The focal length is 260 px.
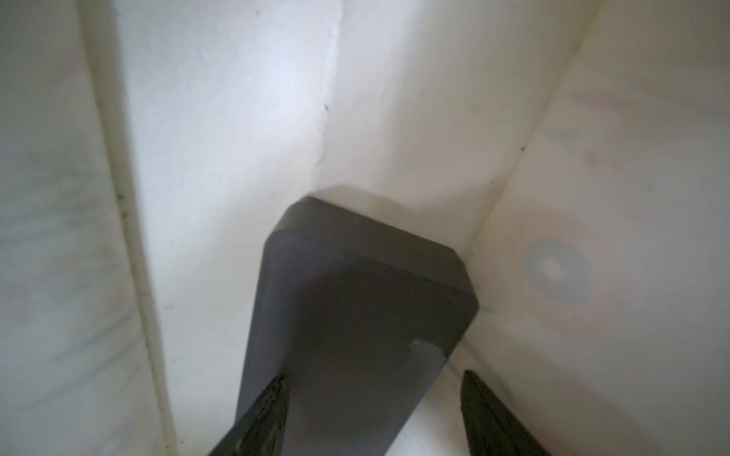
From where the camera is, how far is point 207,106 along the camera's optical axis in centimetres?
7.7

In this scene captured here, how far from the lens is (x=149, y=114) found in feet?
0.253

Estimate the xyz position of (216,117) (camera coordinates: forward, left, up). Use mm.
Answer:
(79, 47, 34)

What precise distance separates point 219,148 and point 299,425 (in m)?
0.106

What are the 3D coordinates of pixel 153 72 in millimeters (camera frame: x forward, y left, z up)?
(73, 61, 44)

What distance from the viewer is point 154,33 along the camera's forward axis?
0.069 meters

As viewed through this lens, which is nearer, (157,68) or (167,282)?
(157,68)

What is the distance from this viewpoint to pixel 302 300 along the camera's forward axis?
8.4 cm

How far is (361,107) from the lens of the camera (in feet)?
0.265

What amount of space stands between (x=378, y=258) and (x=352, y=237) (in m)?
0.011

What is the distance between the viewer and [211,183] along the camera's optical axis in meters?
0.087

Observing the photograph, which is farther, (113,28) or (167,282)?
(167,282)

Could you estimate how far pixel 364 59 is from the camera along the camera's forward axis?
7.5cm

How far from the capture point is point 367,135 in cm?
8.5

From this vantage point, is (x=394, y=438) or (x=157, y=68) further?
(x=394, y=438)

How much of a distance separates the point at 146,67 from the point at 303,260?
68 millimetres

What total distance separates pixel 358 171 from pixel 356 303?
42 millimetres
